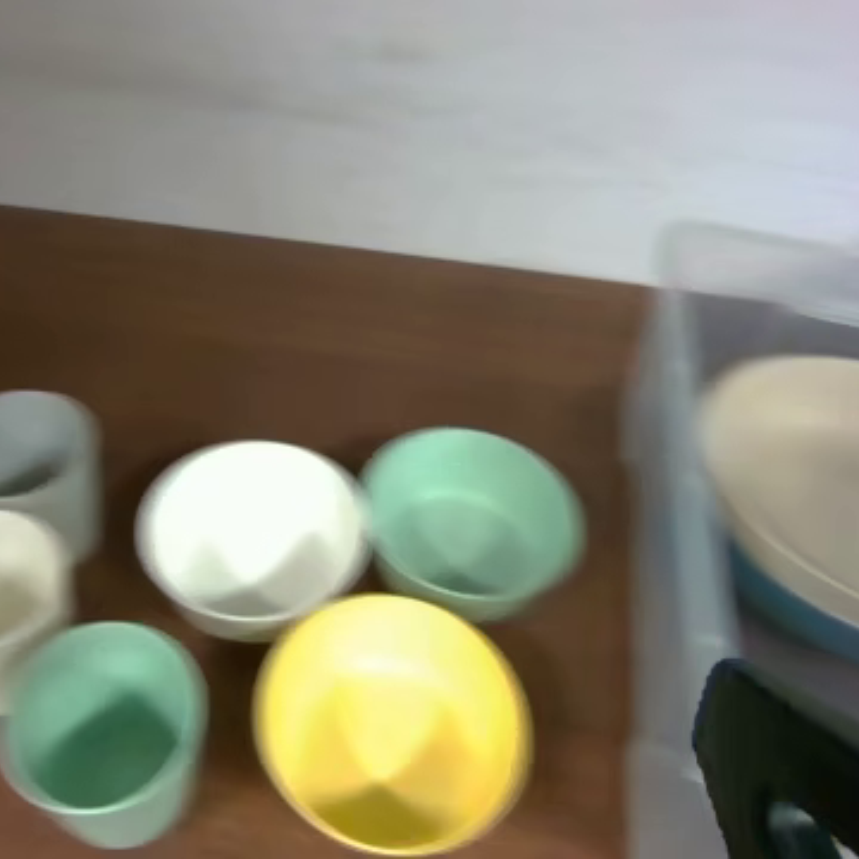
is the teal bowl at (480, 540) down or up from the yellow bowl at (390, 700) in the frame up
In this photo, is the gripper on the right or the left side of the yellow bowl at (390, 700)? left
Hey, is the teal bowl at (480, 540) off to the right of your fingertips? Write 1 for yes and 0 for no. 1
